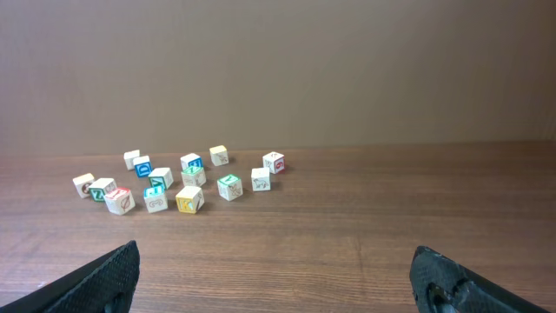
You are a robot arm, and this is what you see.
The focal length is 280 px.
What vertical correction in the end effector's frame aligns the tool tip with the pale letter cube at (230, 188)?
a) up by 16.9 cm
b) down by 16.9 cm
b)
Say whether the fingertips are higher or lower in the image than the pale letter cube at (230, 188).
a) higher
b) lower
b)
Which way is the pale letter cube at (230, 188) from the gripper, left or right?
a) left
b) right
a)
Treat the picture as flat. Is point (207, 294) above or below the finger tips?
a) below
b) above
a)
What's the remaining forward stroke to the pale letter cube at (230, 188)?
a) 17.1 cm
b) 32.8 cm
b)
